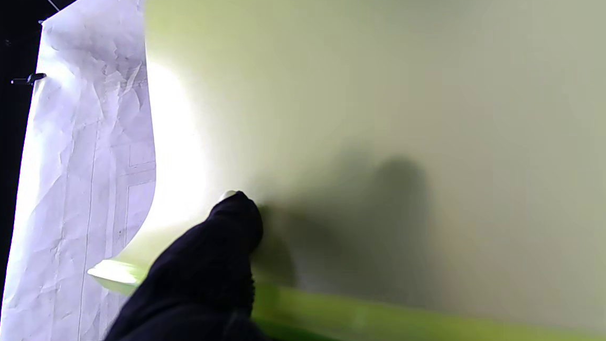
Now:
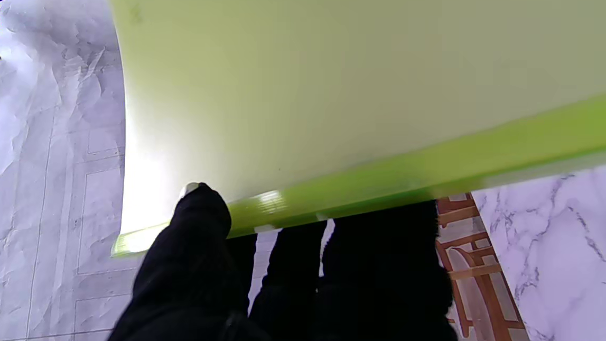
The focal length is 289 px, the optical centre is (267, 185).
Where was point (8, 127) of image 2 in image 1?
[56, 141]
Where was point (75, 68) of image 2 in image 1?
[114, 83]
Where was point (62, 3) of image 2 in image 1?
[101, 21]
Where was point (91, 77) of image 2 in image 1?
[129, 92]
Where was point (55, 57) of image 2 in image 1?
[96, 74]
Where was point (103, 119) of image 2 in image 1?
[142, 132]
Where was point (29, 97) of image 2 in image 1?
[73, 113]
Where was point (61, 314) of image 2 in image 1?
[109, 321]
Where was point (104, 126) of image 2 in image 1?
[143, 139]
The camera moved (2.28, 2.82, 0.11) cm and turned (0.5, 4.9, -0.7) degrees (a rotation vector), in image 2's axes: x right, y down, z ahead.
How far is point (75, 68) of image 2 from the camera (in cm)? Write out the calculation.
Match in image 1: (114, 83)
Lens distortion: small
With the camera's turn undone = (114, 83) rotated by (-0.5, -4.9, 0.7) degrees = (83, 79)
Parallax in y = 79 − 68 = 11 px
Pixels from centre = 79 − 185 = -106 px
Depth = (focal length × move down − pixels from centre × move ahead) / parallax = (289 × 2.82 − (-106) × 0.11) / 11 = (814.98 − (-11.66)) / 11 = 826.64 / 11 = 75.1 cm
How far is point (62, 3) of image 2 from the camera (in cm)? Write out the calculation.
Match in image 1: (101, 21)
Lens distortion: small
With the camera's turn undone = (101, 21) rotated by (-0.5, -4.9, 0.7) degrees = (69, 13)
Parallax in y = 13 − 3 = 10 px
Pixels from centre = 13 − 185 = -172 px
Depth = (focal length × move down − pixels from centre × move ahead) / parallax = (289 × 2.82 − (-172) × 0.11) / 10 = (814.98 − (-18.92)) / 10 = 833.9 / 10 = 83.4 cm
